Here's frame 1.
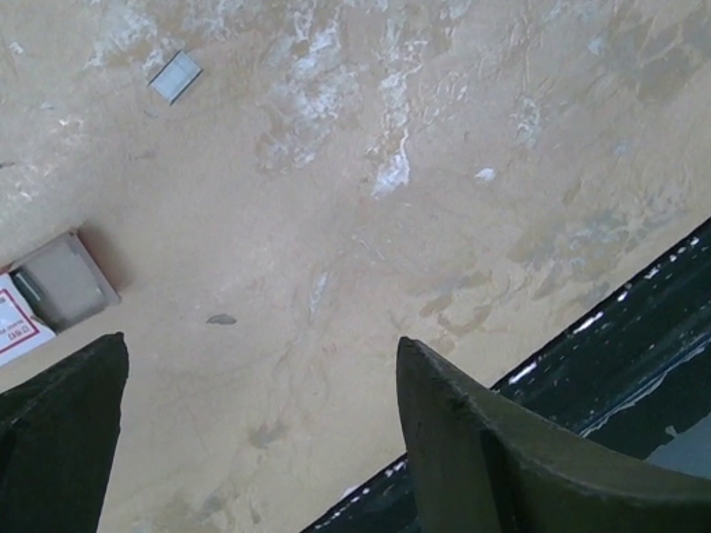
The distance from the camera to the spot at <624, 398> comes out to 37.0 cm.
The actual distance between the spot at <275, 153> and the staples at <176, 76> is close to 5.5 cm.
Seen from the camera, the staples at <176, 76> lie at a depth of 24.7 cm.
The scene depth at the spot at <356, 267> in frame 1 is 30.4 cm.
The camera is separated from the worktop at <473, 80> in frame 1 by 27.9 cm.
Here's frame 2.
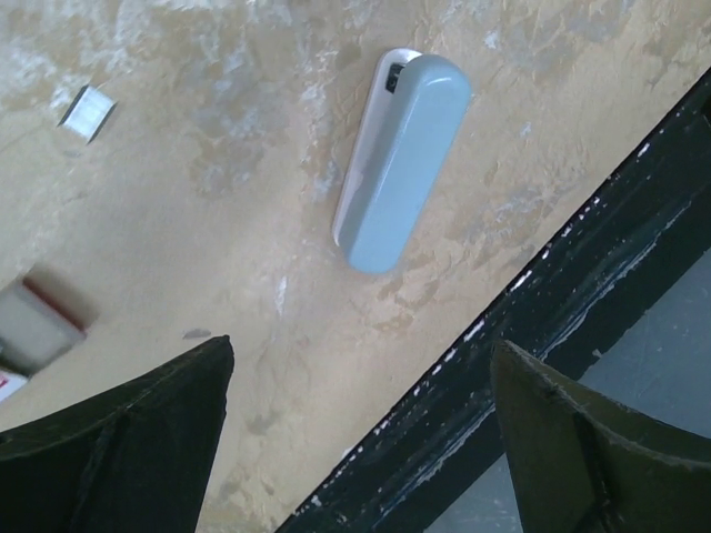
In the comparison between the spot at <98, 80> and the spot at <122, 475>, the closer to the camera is the spot at <122, 475>.
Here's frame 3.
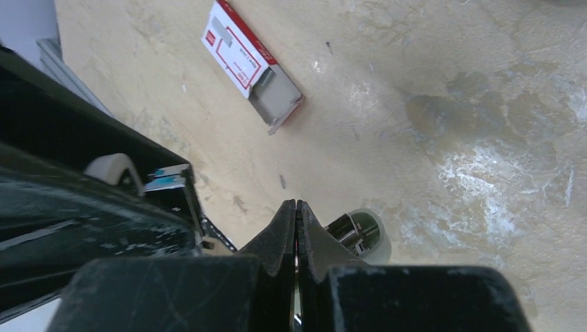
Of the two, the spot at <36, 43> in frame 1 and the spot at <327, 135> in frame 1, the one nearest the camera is the spot at <36, 43> in frame 1.
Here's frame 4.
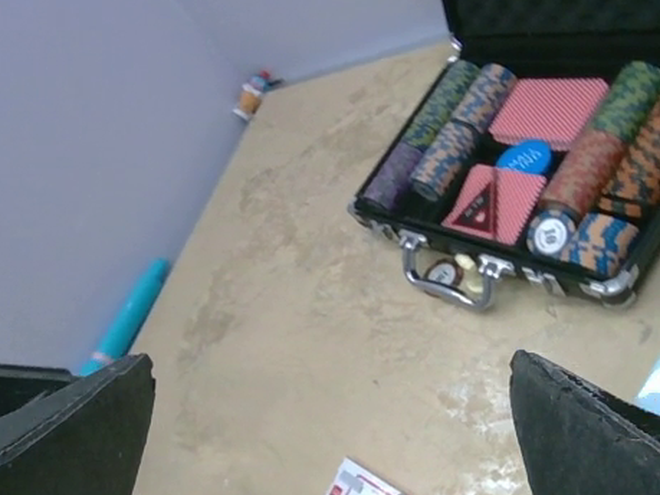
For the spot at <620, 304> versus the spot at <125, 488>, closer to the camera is the spot at <125, 488>.
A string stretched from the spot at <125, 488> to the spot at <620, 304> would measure 38.8 cm.
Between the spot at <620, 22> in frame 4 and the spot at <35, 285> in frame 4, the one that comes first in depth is the spot at <620, 22> in frame 4.
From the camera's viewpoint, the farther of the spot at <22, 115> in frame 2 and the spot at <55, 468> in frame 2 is the spot at <22, 115> in frame 2.
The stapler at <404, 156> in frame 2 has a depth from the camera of 20.5 cm.
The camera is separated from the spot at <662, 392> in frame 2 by 39.7 cm.
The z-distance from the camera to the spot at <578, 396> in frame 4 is 10.9 cm.
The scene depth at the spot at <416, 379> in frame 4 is 51.4 cm.
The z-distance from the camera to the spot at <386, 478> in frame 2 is 35.2 cm.
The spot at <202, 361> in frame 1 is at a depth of 30.5 cm.
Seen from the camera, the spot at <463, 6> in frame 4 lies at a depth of 65.0 cm.
